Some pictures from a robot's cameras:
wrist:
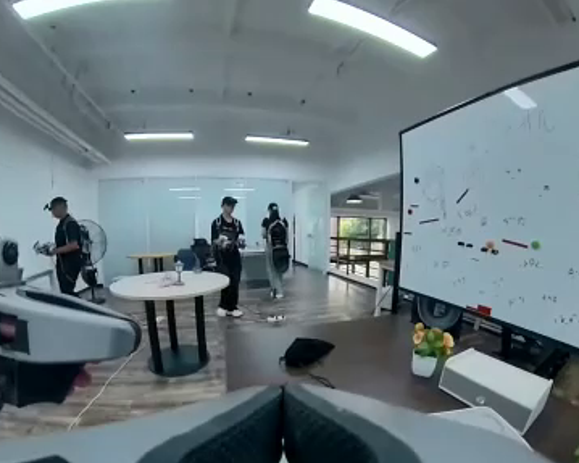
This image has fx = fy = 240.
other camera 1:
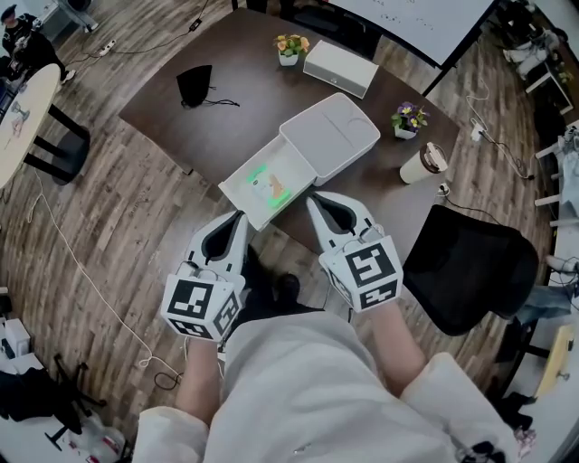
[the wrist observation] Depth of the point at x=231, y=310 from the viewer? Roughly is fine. 3.3 m
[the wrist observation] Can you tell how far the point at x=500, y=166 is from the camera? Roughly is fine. 0.7 m
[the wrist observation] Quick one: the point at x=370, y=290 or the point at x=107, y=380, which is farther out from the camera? The point at x=370, y=290
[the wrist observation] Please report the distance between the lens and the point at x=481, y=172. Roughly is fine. 0.8 m
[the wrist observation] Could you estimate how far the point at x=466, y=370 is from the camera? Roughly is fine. 0.4 m
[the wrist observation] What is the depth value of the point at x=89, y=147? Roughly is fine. 3.5 m
